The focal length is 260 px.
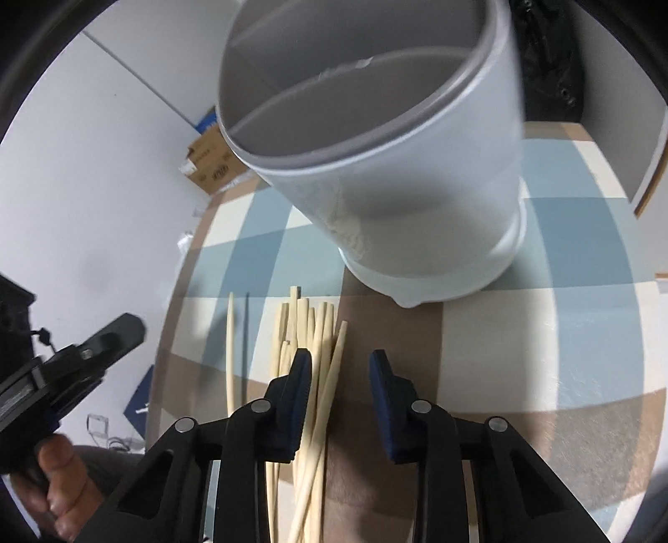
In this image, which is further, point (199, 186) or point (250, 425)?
point (199, 186)

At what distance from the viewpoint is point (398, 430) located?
0.233ft

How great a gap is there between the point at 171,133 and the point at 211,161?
1.034 feet

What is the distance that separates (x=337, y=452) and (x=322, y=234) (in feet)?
0.469

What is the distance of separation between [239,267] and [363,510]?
0.671ft

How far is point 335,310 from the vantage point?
0.155 m

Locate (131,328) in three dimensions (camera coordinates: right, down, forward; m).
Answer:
(-0.109, 0.020, 0.100)

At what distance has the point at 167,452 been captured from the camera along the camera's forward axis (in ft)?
0.170

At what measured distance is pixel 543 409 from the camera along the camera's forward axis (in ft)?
0.269

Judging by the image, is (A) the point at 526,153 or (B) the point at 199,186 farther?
(B) the point at 199,186

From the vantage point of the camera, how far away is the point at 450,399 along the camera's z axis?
10.7 cm

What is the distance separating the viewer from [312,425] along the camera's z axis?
12.4cm

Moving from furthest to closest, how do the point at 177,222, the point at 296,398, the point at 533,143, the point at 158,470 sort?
1. the point at 177,222
2. the point at 533,143
3. the point at 296,398
4. the point at 158,470

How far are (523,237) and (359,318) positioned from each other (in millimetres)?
105

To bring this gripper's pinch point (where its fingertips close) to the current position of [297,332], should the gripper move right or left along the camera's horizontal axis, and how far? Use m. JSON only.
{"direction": "left", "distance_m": 0.028}

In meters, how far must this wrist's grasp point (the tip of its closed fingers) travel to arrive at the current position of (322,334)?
0.025

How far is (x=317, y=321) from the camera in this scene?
6.05 inches

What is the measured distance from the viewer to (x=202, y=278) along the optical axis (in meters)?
0.236

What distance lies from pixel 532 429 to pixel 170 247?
1144 mm

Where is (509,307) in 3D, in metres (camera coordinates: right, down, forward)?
(0.083, 0.009, 0.109)

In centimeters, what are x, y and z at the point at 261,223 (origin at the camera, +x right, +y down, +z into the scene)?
(-7.3, -6.1, 22.2)

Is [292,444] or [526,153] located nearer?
[292,444]

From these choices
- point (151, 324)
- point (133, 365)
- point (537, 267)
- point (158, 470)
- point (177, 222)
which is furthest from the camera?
point (177, 222)

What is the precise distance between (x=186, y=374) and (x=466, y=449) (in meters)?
0.227

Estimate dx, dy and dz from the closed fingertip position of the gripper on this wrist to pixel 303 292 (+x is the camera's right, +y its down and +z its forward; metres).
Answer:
(-0.026, -0.035, 0.042)

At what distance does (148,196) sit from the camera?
2.504 ft

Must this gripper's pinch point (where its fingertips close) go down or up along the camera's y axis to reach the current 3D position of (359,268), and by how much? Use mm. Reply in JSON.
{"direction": "up", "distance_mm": 48}
